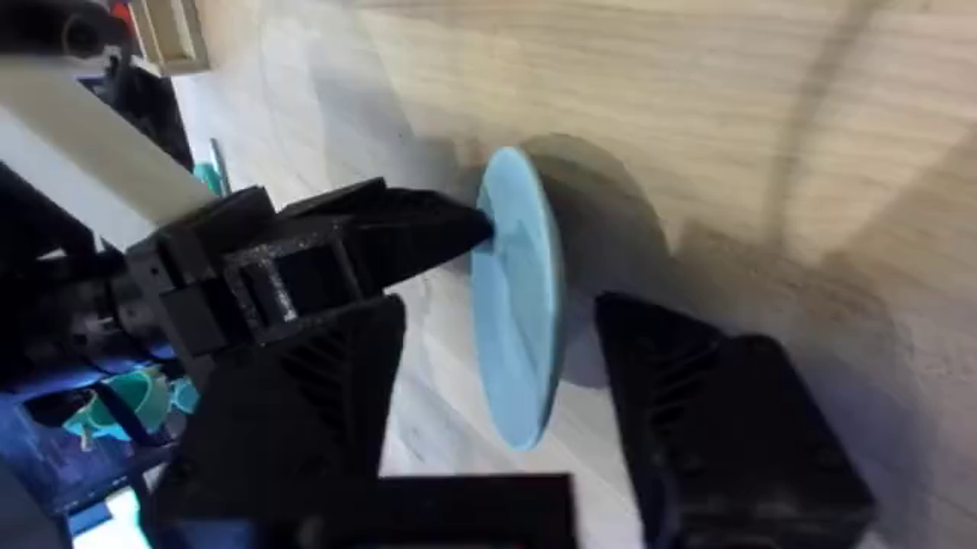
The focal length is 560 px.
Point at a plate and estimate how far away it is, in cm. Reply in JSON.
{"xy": [519, 319], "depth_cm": 22.7}
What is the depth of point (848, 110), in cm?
13.2
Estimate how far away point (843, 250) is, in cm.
14.3
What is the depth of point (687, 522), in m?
0.10
